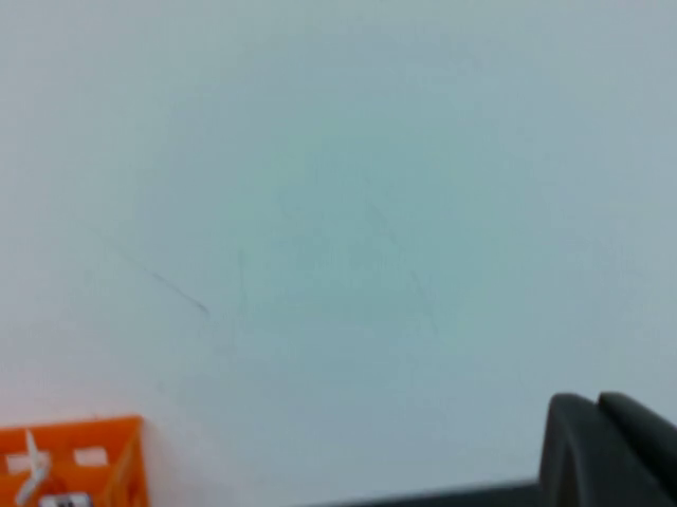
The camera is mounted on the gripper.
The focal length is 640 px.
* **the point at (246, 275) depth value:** 0.587 meters
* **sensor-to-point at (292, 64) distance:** 0.538 meters
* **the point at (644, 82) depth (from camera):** 0.579 meters
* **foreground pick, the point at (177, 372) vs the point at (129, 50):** the point at (129, 50)
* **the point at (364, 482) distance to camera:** 0.671 meters
